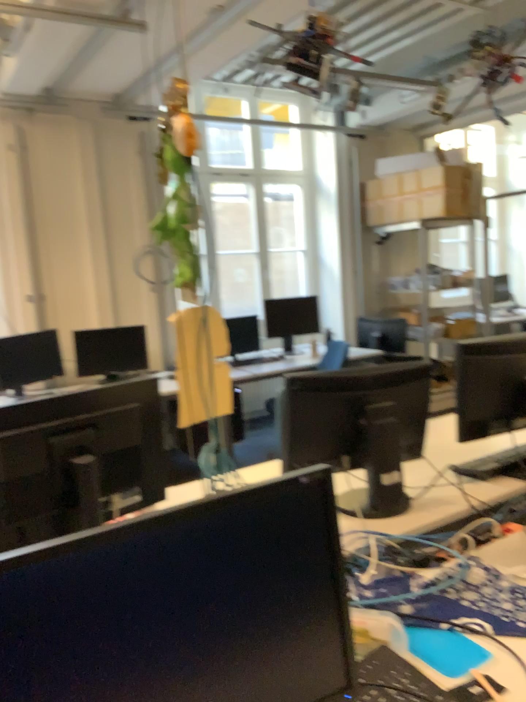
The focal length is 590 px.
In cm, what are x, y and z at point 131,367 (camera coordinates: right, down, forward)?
(-103, 14, 459)

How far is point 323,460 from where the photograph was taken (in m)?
1.89

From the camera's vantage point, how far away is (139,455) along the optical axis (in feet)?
5.23

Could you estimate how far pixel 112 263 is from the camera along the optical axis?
15.9 ft

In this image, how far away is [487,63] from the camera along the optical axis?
206 cm

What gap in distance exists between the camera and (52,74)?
12.3 feet

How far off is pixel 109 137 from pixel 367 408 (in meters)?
3.83

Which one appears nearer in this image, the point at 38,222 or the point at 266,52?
the point at 266,52

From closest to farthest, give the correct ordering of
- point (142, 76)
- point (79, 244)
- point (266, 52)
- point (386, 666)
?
point (386, 666), point (266, 52), point (142, 76), point (79, 244)

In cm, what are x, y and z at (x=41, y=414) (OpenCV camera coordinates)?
(-52, 15, 138)

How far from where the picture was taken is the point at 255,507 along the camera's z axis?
0.86m

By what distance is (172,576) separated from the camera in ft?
2.60

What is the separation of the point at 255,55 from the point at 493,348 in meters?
2.46

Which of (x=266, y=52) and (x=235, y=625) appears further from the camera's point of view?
(x=266, y=52)

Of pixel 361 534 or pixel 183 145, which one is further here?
pixel 361 534

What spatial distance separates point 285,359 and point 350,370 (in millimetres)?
2830

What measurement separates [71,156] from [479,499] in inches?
157

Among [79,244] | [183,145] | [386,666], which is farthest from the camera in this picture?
[79,244]

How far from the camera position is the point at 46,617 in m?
0.71

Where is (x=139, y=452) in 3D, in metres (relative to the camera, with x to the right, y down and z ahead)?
(-0.34, 0.28, 1.59)

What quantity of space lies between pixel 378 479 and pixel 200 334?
774 mm

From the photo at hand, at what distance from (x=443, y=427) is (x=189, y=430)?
1417 mm

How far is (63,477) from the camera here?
143 cm
